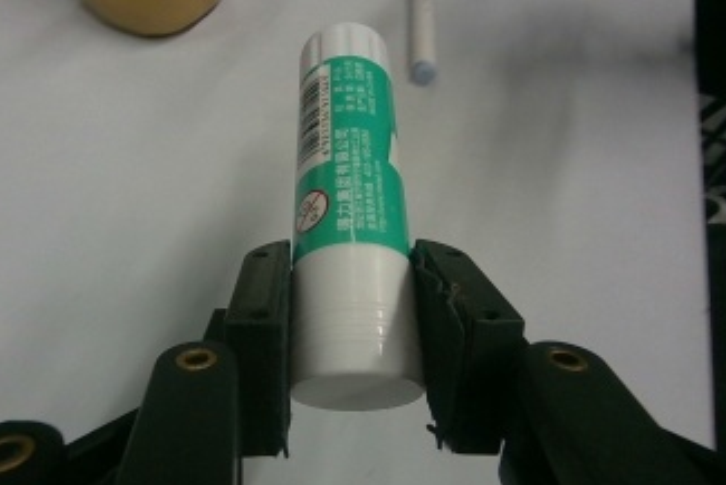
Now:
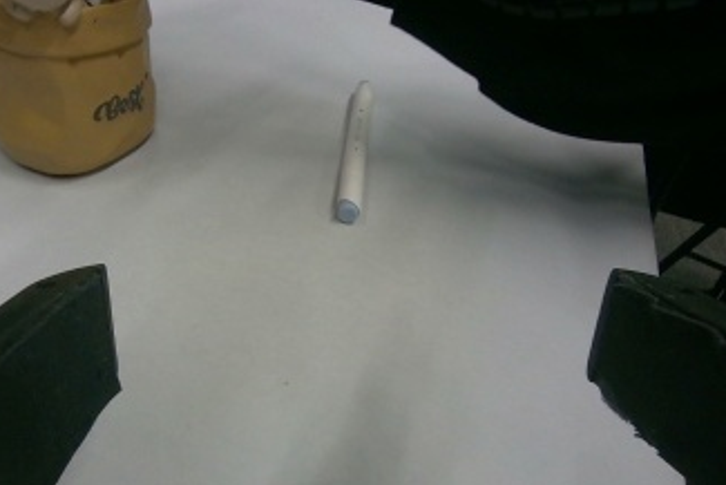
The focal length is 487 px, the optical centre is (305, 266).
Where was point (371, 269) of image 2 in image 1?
[449, 128]
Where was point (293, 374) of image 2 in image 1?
hidden
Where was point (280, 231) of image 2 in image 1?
hidden
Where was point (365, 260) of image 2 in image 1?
[442, 119]
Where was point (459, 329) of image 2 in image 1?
[528, 181]
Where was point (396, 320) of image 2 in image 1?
[475, 173]
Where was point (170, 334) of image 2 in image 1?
[287, 183]
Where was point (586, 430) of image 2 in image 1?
[634, 262]
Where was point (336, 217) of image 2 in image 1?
[413, 79]
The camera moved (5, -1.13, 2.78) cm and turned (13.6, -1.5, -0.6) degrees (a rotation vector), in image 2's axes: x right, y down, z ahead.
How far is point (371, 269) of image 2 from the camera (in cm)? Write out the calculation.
In image 1: (449, 128)
Lens distortion: small
With the camera's turn undone = (449, 128) rotated by (-13.6, 1.5, 0.6) degrees = (458, 248)
Shift in x = 458 - 371 = 87 px
Pixels from centre = 458 - 305 = 153 px
Depth = (focal length · move right - pixels from centre · move ahead) / shift = (487 · 5 - 153 · 2.78) / 87 = (2435 - 425.34) / 87 = 2009.66 / 87 = 23.1 cm
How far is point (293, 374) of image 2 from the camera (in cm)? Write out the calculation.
In image 1: hidden, so can't triangulate
Depth ≈ 18.4 cm
